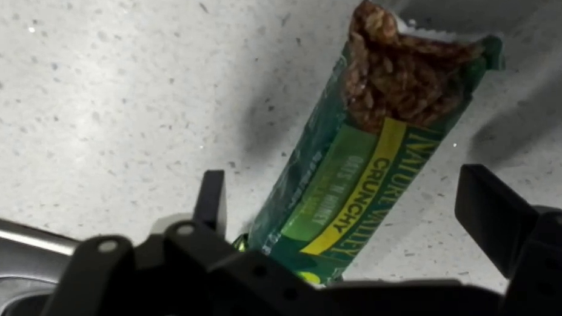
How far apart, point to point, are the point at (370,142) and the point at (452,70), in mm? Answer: 32 mm.
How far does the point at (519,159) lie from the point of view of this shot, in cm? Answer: 17.4 cm.
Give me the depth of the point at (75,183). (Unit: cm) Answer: 19.0 cm.
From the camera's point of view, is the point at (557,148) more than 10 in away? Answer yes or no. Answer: No.
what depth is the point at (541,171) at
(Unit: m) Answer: 0.177 m.
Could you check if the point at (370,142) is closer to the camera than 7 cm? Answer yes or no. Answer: No.
